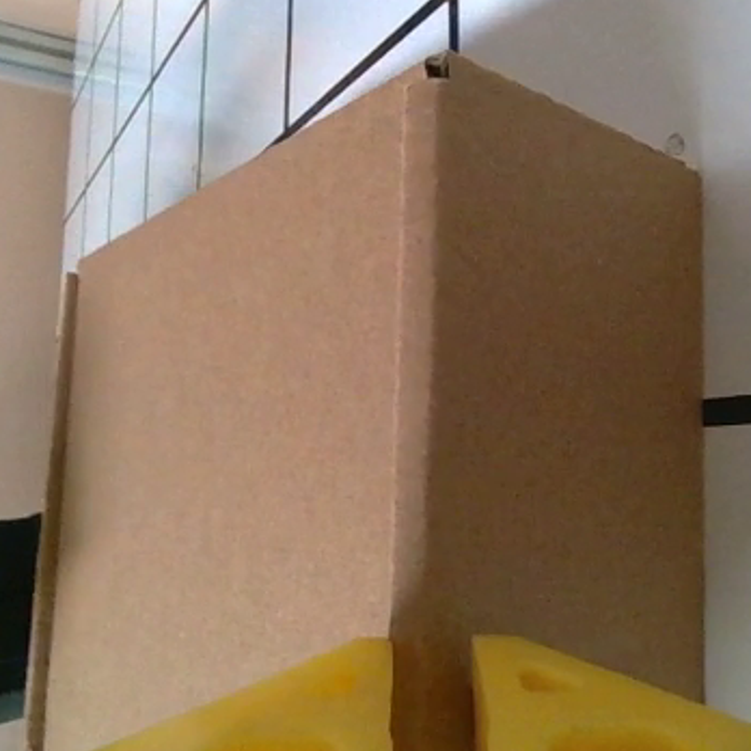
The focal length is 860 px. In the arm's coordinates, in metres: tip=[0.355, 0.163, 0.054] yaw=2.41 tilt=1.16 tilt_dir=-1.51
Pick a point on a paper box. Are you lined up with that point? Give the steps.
Paper box: at (378, 404)
Spot straight below the gripper: (656, 663)
Error right in the image ≈ -0.001 m
Error up in the image ≈ 0.030 m
Image right, in the arm's axes = (cos(yaw), sin(yaw)) = (cos(2.41), sin(2.41)) = (-0.744, 0.668)
Image up, in the arm's axes = (-sin(yaw), cos(yaw)) = (-0.668, -0.744)
Move = error right * image right + error up * image up = -0.001 * (-0.744, 0.668) + 0.030 * (-0.668, -0.744) = (-0.019, -0.023) m
Target = tip + move = (0.355, 0.163) + (-0.019, -0.023) = (0.336, 0.140) m
Length of the move = sqrt((-0.019)^2 + (-0.023)^2) = 0.030 m
Lined up (within 0.02 m)? 0.030 >= 0.02, so no
